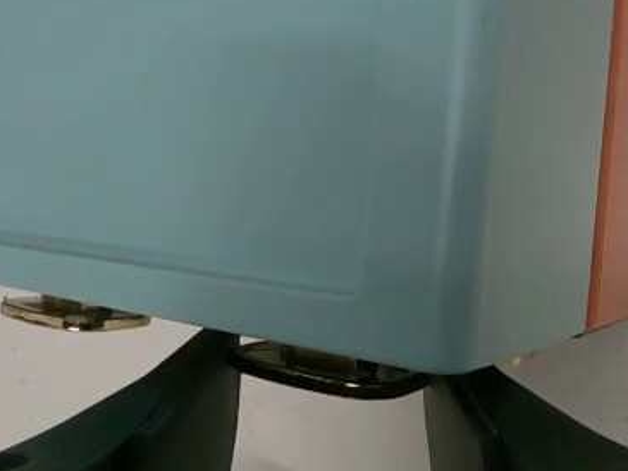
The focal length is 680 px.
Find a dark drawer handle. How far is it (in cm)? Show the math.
Location: (322, 368)
Endpoints: (233, 354), (413, 392)
Apparent size = √((413 - 233)² + (392 - 354)²) = 184 px
Actual size ≈ 3.5 cm
Depth = focal length × actual size / apparent size = 680 × 3.5 / 184 = 12.9 cm
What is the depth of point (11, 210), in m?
0.139
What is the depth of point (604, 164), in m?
0.148
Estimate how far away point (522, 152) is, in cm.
10.0
